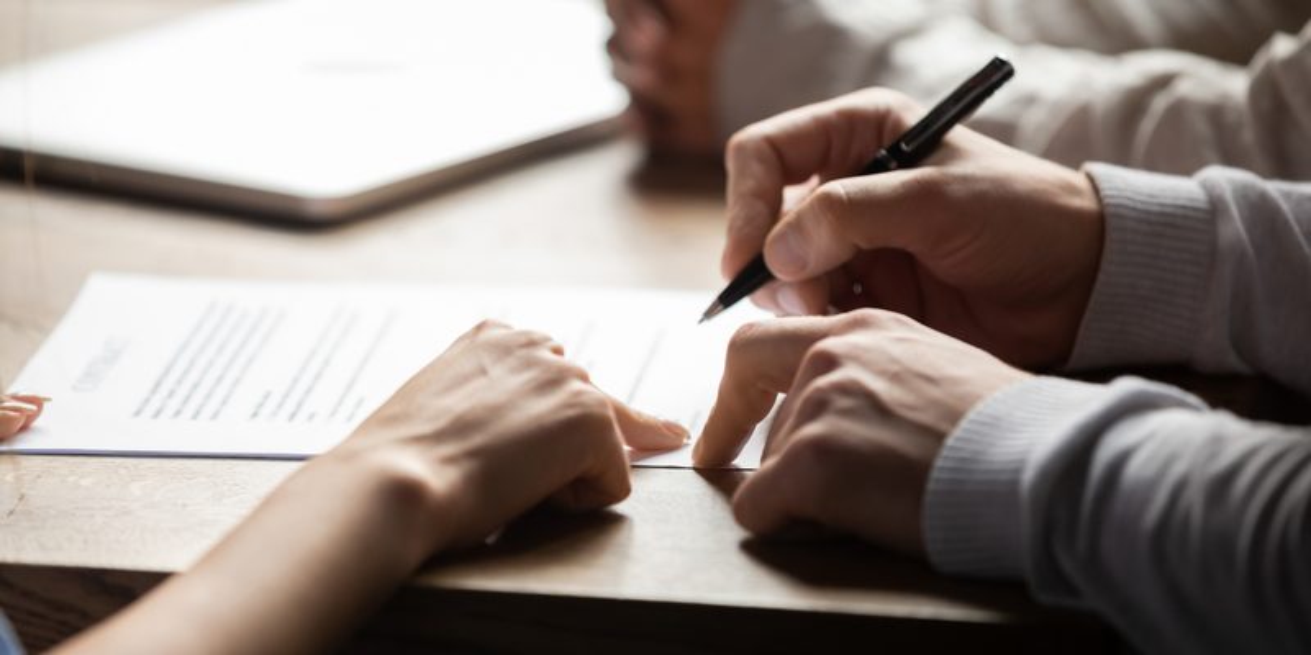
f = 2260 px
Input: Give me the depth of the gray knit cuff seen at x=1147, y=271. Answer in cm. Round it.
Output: The z-distance from the camera to the gray knit cuff seen at x=1147, y=271 is 76 cm.
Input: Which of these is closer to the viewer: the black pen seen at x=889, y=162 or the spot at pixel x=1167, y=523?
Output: In the comparison between the black pen seen at x=889, y=162 and the spot at pixel x=1167, y=523, the closer to the camera is the spot at pixel x=1167, y=523.
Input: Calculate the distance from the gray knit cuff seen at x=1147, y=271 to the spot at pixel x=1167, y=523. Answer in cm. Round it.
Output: A straight line from the gray knit cuff seen at x=1147, y=271 to the spot at pixel x=1167, y=523 would be 17 cm long.
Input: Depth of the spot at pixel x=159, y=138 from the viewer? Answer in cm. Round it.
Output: The estimated depth of the spot at pixel x=159, y=138 from the camera is 96 cm.
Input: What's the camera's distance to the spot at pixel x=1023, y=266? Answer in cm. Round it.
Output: The camera is separated from the spot at pixel x=1023, y=266 by 76 cm.
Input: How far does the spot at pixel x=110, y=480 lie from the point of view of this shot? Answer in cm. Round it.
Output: The distance from the camera to the spot at pixel x=110, y=480 comes out to 70 cm.
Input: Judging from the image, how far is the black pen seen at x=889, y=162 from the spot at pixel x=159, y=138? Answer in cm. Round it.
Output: Measured point to point, the black pen seen at x=889, y=162 and the spot at pixel x=159, y=138 are 34 cm apart.
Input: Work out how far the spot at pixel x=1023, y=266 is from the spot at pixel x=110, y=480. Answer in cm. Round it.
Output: As the crow flies, the spot at pixel x=1023, y=266 to the spot at pixel x=110, y=480 is 31 cm.
